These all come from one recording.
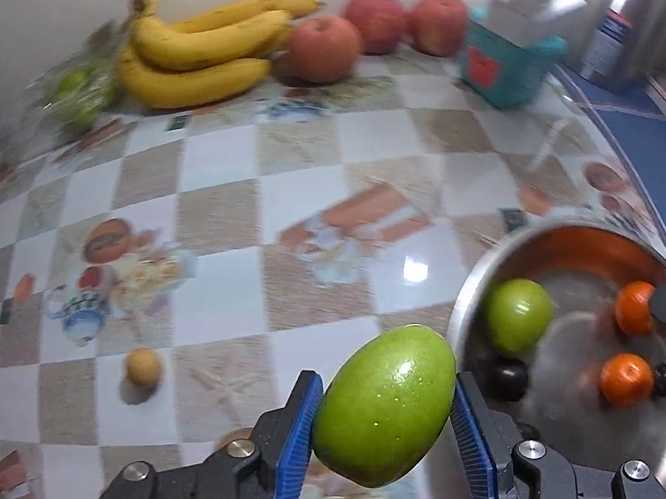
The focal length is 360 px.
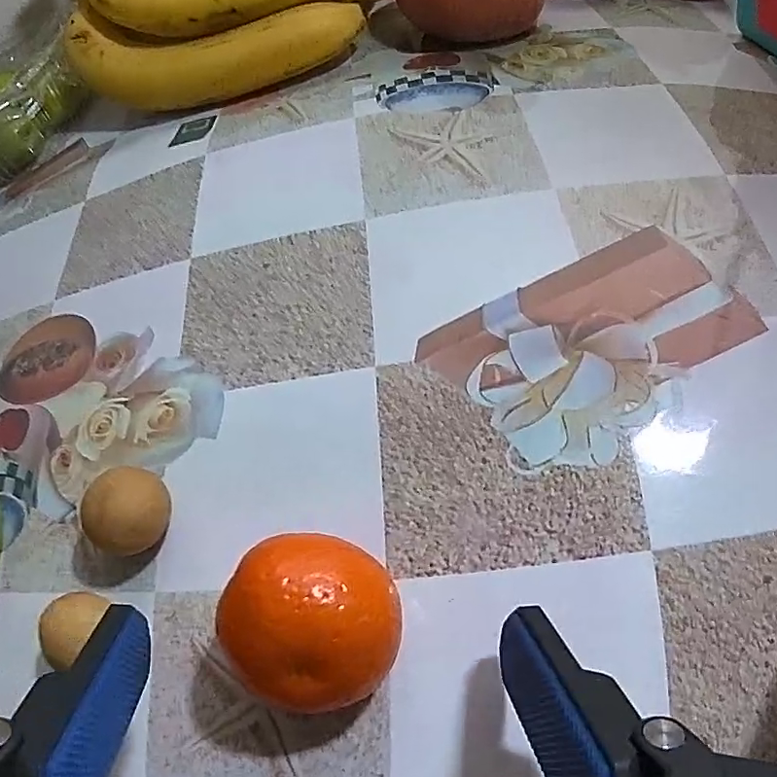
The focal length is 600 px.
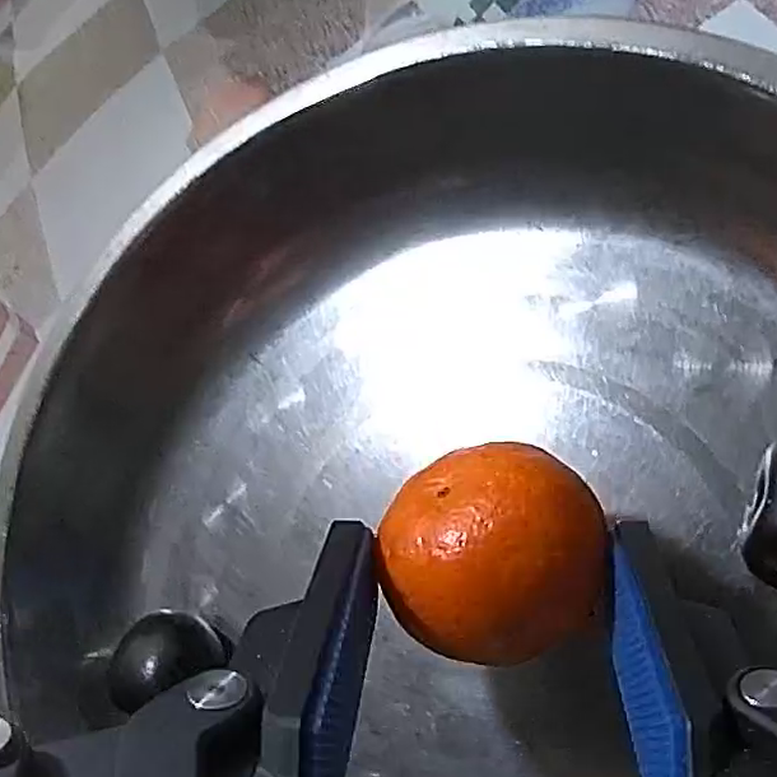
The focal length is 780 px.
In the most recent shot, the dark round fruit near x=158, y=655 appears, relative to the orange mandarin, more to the left.
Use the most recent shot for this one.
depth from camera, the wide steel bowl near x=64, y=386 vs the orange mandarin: farther
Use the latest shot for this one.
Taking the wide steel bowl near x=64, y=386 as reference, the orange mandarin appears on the right side in the photo.
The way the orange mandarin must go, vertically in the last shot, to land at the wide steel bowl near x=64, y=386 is up.
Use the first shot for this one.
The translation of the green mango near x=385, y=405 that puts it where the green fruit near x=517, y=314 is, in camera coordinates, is 3.0 in to the right, 0.6 in up and 4.0 in forward.
